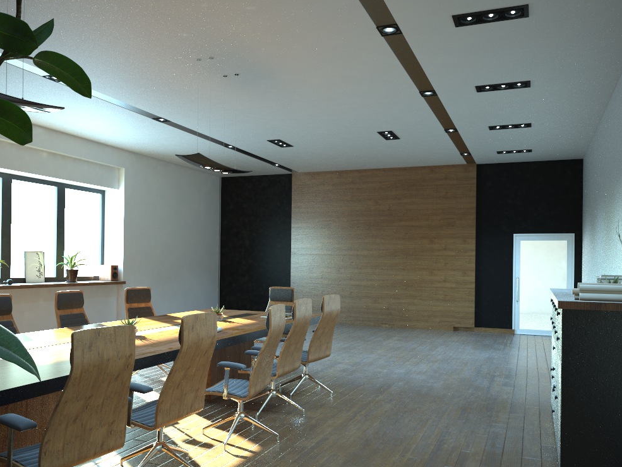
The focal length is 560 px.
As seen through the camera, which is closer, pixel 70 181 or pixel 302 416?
pixel 302 416

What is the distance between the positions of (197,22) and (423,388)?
4653 millimetres

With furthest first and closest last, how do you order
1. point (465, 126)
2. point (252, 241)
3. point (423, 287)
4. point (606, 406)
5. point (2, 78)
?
1. point (252, 241)
2. point (423, 287)
3. point (465, 126)
4. point (2, 78)
5. point (606, 406)

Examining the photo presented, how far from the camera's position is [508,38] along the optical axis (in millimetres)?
5632

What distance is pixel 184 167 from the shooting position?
44.0ft

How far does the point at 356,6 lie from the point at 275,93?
8.78ft

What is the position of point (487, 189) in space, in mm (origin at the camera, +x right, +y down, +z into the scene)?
(3881, -956, 12379)

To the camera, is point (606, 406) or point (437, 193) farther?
point (437, 193)

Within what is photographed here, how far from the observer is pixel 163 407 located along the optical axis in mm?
3572

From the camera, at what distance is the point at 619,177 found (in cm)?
664

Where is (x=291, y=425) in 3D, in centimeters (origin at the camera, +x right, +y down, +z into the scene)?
(-18, 174, 498)

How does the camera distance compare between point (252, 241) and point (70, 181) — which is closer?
point (70, 181)

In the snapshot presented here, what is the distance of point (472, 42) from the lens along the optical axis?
225 inches

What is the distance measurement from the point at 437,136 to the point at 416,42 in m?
4.28

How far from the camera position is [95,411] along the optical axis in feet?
9.67

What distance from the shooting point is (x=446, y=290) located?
12.5 meters

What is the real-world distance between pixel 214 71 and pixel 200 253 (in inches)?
310

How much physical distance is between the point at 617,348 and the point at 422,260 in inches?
355

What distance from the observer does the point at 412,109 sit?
8203mm

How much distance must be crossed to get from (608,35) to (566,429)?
3.85 meters

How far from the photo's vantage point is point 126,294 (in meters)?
7.19

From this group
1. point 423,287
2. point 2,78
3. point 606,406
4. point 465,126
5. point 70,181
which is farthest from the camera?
point 423,287

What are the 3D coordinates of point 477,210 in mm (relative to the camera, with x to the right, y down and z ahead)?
(3692, -500, 12422)
